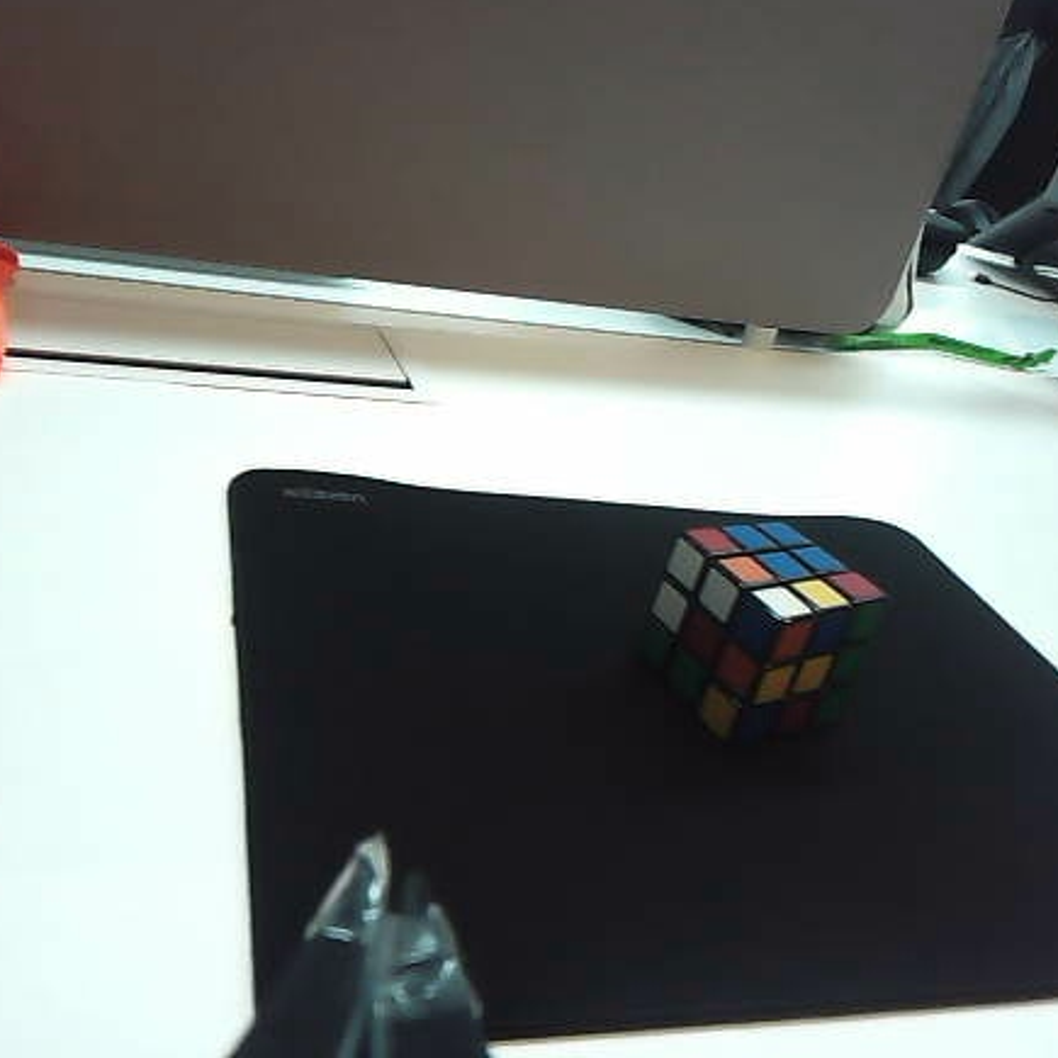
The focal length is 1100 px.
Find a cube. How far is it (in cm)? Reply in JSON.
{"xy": [764, 626], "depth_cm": 37.9}
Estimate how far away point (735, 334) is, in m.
0.86
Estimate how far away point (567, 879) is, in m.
0.32
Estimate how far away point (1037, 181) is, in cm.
220.1
